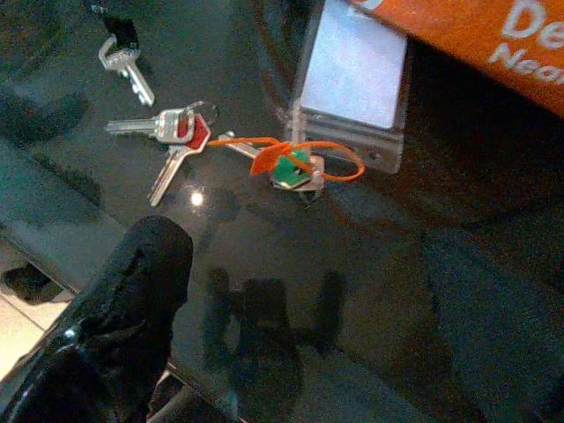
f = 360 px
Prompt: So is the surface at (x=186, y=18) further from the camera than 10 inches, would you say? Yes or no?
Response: no

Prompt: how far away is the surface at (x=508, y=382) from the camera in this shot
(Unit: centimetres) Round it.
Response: The depth is 7 centimetres.

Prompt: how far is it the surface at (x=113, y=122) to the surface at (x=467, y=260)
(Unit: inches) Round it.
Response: Somewhere around 6 inches.

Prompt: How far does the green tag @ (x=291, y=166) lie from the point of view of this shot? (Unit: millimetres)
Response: I'd say 151 millimetres.

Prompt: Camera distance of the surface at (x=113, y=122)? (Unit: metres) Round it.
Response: Approximately 0.17 metres.

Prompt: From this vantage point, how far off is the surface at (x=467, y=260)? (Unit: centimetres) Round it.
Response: Around 8 centimetres.

